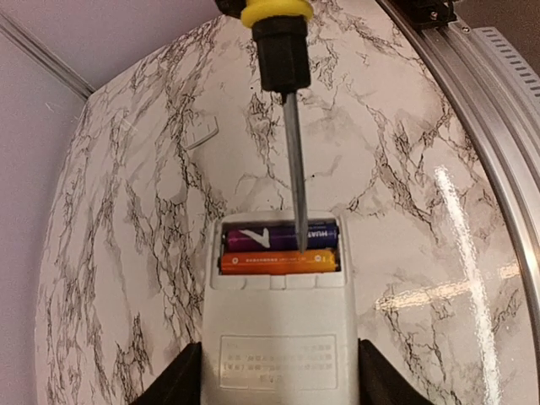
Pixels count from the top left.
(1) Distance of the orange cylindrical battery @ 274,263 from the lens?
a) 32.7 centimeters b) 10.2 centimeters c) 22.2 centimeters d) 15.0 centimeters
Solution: b)
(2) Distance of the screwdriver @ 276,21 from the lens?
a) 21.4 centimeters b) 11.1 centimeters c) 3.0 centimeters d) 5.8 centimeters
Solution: d)
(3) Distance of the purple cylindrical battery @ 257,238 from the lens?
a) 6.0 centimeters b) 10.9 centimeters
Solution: b)
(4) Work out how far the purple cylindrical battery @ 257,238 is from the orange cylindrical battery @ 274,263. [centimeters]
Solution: 1.3 centimeters
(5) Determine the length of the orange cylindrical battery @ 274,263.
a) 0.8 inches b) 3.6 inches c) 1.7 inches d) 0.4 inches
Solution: c)
